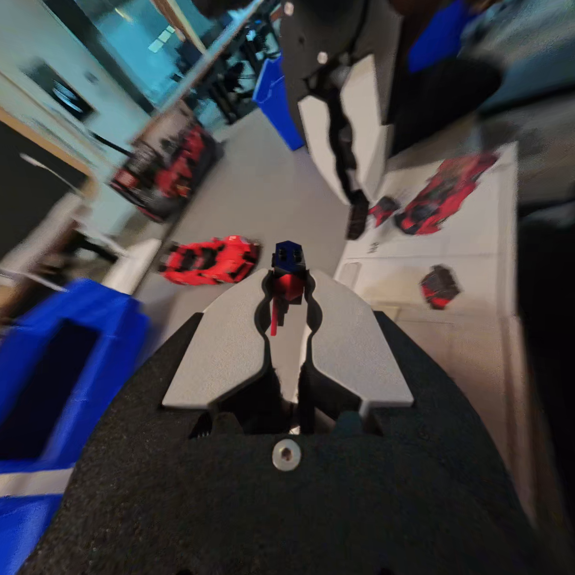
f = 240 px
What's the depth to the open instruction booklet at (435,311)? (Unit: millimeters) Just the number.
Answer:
154
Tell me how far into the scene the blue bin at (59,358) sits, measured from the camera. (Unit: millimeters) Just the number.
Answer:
377
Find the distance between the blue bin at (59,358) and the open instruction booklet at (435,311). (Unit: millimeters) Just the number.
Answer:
512
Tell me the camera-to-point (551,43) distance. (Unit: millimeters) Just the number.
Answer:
1214
